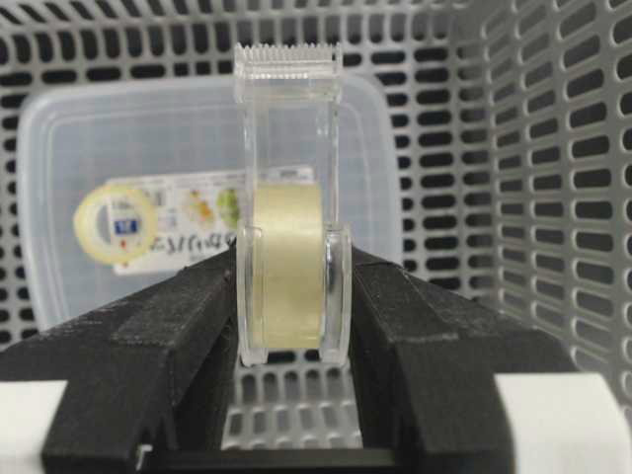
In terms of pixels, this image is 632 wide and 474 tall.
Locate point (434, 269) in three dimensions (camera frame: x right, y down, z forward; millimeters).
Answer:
(89, 25, 434)

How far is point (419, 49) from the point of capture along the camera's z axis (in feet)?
1.403

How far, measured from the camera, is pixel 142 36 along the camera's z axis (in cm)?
40.8

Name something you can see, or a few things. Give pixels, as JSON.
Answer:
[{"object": "tape dispenser", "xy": [290, 247]}]

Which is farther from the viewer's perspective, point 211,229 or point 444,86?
point 444,86

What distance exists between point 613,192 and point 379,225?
119 millimetres

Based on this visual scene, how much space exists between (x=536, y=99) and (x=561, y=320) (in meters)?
0.128

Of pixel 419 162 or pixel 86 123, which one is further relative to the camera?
pixel 419 162

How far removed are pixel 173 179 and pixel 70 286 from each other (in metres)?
0.081

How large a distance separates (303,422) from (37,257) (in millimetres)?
188

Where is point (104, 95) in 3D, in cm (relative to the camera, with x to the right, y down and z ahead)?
(-10.9, -7.5, 34.1)

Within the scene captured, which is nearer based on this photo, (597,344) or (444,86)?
(597,344)

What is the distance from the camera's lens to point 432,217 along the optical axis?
17.09 inches

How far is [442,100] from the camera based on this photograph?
17.04 inches

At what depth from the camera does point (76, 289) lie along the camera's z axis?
343 millimetres

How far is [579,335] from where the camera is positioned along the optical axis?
13.62 inches

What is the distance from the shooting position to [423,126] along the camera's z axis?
1.398 feet

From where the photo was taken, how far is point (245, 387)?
0.424 meters
